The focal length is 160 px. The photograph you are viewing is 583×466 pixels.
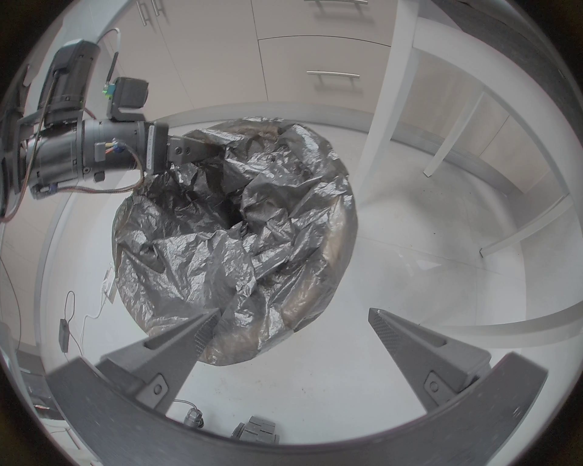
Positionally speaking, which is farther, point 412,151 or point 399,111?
point 412,151

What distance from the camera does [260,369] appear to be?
0.844 ft

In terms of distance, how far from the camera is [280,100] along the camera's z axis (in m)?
0.460

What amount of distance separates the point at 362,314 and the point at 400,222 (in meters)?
0.258

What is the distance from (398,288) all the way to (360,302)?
10.1 centimetres

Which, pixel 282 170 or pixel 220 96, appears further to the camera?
pixel 220 96

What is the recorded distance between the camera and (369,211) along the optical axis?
389 millimetres

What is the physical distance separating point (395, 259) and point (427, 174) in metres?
0.359

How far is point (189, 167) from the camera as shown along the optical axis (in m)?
0.167

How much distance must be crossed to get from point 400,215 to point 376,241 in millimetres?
117

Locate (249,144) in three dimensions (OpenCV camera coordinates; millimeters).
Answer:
(-43, -92, 146)

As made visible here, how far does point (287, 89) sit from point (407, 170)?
1.616 ft

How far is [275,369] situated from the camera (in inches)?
10.11

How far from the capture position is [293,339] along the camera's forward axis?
0.283 metres

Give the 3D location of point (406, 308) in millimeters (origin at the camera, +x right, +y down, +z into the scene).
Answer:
(261, 171, 284)

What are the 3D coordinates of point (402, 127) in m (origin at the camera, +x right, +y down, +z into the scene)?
(0.393, -0.375, 0.415)

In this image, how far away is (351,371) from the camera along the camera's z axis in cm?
24.4

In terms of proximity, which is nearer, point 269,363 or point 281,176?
point 281,176

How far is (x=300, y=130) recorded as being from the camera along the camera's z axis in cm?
11.8

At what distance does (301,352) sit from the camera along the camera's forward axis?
10.62 inches

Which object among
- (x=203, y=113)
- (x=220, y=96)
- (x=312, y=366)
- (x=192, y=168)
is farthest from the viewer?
(x=203, y=113)

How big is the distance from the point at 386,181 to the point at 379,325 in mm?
474

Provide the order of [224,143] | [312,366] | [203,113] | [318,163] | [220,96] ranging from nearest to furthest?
[318,163] < [224,143] < [312,366] < [220,96] < [203,113]
